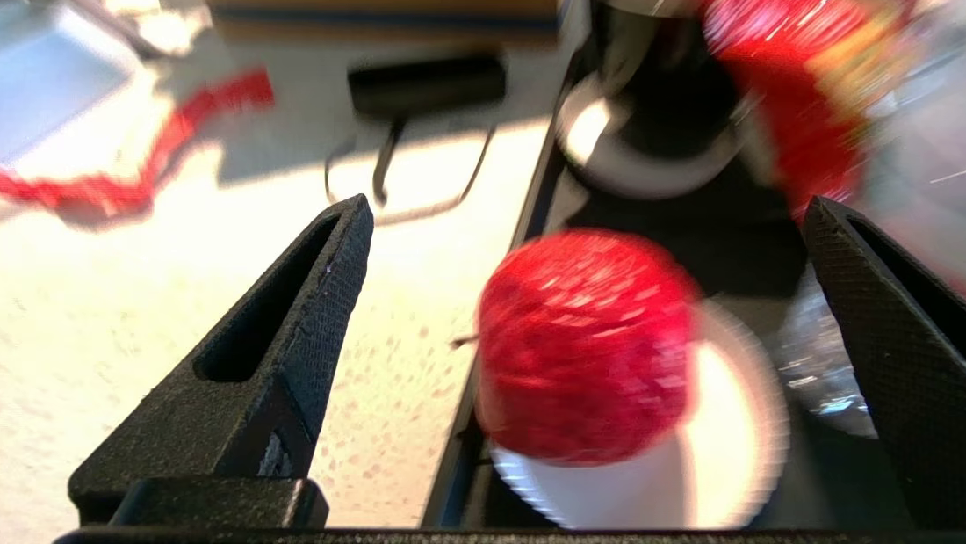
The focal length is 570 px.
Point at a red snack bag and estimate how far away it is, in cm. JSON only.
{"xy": [587, 301], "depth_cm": 18.0}
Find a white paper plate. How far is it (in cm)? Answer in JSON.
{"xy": [695, 483], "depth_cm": 21.0}
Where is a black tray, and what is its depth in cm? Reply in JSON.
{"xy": [832, 488], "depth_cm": 21.5}
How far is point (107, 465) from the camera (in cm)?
6.4
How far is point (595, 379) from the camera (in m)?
0.170
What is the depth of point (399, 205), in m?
0.323
